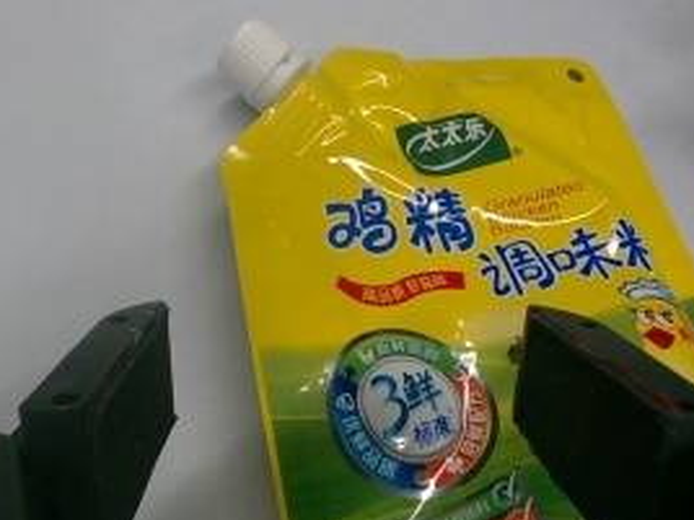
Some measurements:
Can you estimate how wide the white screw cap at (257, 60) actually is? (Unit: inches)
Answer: 0.9 inches
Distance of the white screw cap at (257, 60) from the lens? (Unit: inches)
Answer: 6.5 inches
